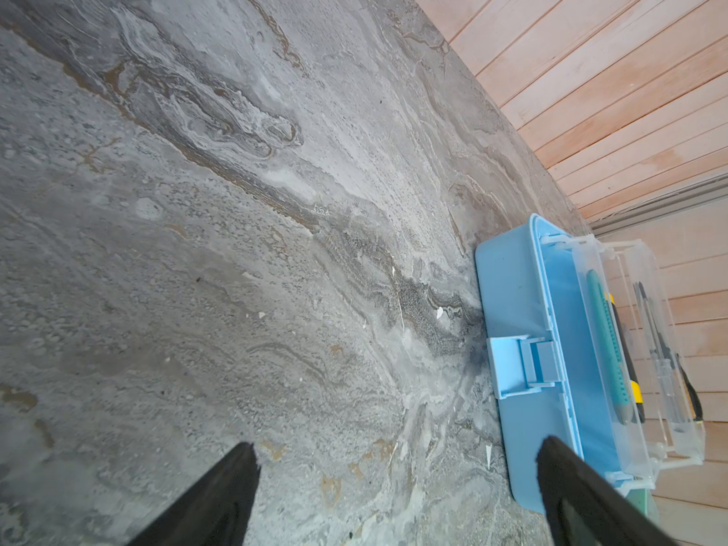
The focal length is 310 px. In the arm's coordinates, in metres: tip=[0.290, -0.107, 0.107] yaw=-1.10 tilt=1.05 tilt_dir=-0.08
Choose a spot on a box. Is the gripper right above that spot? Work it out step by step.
Box: pixel (519, 303)
Spot straight below the gripper: (268, 440)
Error right in the picture ≈ 0.206 m
Error up in the picture ≈ 0.100 m
Picture right, in the arm's axes = (cos(yaw), sin(yaw)) = (cos(-1.10), sin(-1.10)) = (0.454, -0.891)
Picture up, in the arm's axes = (-sin(yaw), cos(yaw)) = (0.891, 0.454)
Move = error right · picture right + error up · picture up = 0.206 · (0.454, -0.891) + 0.100 · (0.891, 0.454) = (0.183, -0.138) m
Goal = tip + move = (0.290, -0.107) + (0.183, -0.138) = (0.473, -0.245) m
Length of the move = √(0.183² + (-0.138)²) = 0.229 m
Lined up (within 0.02 m)? 0.229 ≥ 0.02, so no
